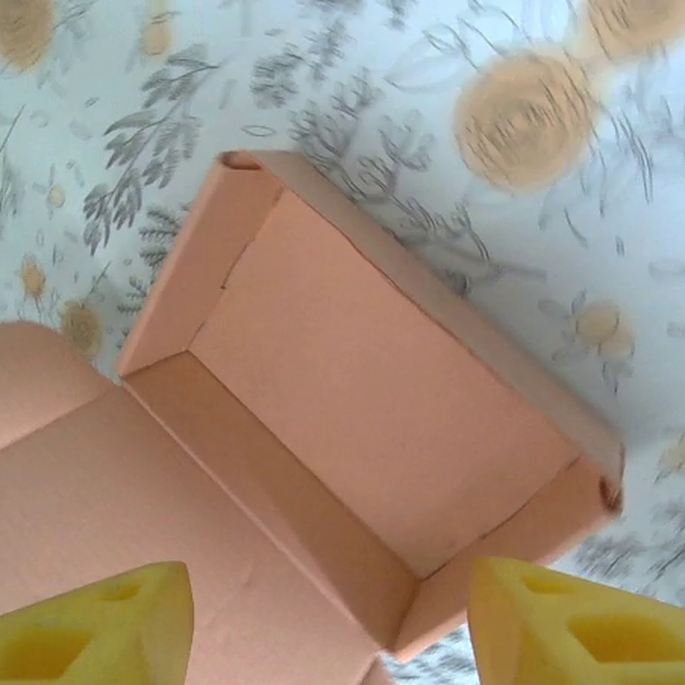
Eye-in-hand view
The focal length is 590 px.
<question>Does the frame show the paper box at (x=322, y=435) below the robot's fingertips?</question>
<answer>no</answer>
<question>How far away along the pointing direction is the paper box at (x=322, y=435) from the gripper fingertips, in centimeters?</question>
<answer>13.4 centimeters</answer>
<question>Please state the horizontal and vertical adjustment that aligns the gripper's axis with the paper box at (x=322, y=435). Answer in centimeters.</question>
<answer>0.1 centimeters left, 5.5 centimeters down</answer>
